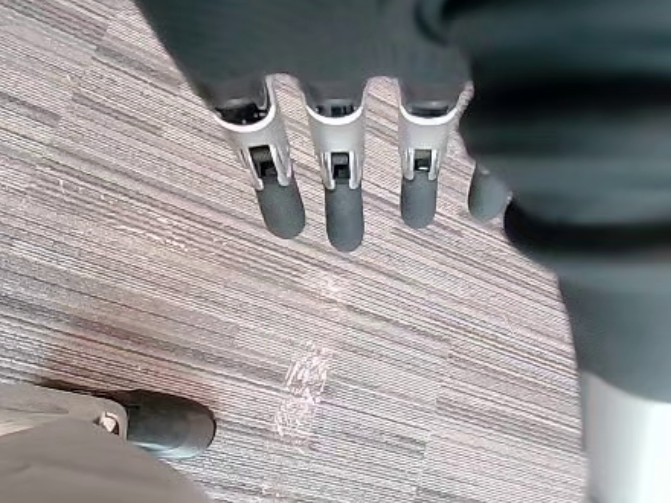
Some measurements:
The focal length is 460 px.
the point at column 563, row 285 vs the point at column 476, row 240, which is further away the point at column 476, row 240
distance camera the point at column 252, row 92 9.7 cm
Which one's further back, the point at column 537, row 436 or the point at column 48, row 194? the point at column 537, row 436
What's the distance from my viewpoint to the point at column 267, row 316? 59.6 cm
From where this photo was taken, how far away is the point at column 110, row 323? 54.5 cm
